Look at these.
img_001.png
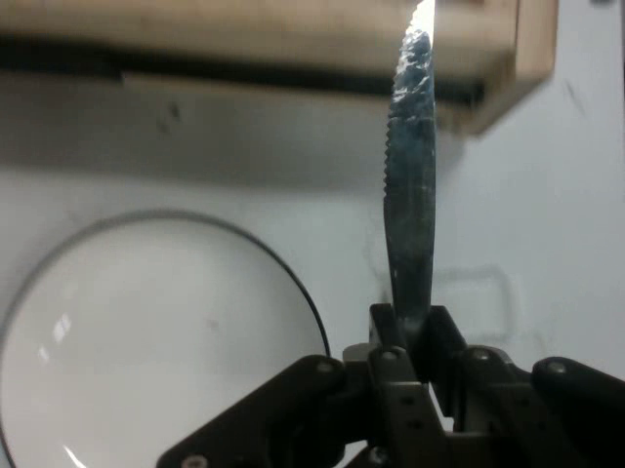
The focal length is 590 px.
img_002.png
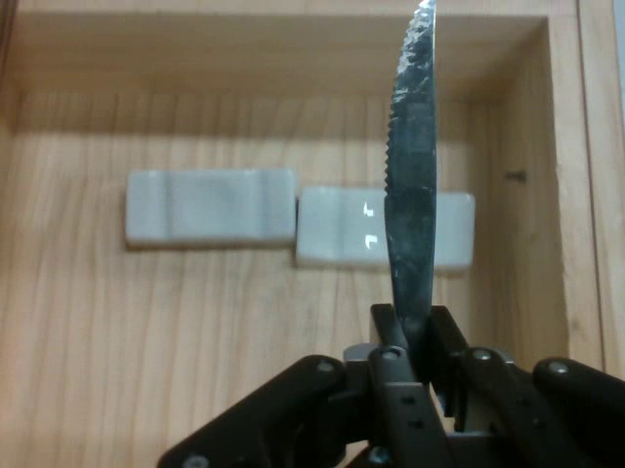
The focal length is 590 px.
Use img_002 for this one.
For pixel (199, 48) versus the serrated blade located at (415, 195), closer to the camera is the serrated blade located at (415, 195).
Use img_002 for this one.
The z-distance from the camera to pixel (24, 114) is 15.3 inches.
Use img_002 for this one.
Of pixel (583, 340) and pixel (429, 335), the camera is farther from pixel (583, 340).
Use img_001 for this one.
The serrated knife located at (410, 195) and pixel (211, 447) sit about 3.8 inches from each other.
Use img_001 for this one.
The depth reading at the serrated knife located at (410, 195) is 6.8 inches.
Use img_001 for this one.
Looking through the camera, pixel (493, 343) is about 14.2 inches away.
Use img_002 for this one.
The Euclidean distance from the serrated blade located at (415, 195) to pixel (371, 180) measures 7.9 inches.
